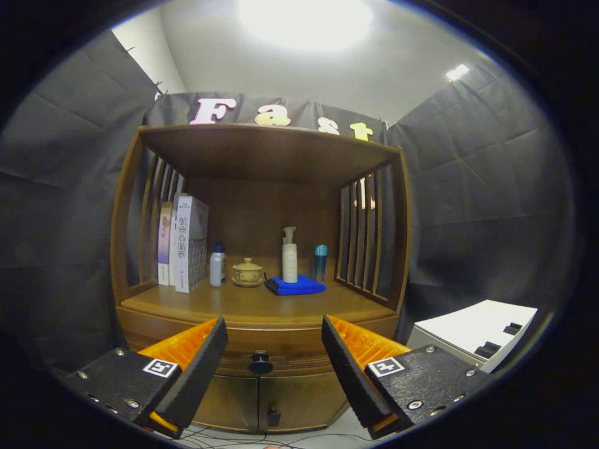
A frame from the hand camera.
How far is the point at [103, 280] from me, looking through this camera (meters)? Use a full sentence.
The camera is separated from the point at [103, 280] by 0.530 meters.
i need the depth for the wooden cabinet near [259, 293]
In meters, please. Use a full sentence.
The wooden cabinet near [259, 293] is at a depth of 0.467 meters.
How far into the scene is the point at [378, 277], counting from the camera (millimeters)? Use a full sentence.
Along the camera's viewing axis, the point at [378, 277] is 484 millimeters out.
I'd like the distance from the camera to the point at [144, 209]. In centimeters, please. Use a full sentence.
The z-distance from the camera to the point at [144, 209] is 34.5 centimeters.
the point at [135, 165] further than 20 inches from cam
No.
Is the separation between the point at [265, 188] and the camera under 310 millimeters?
No.
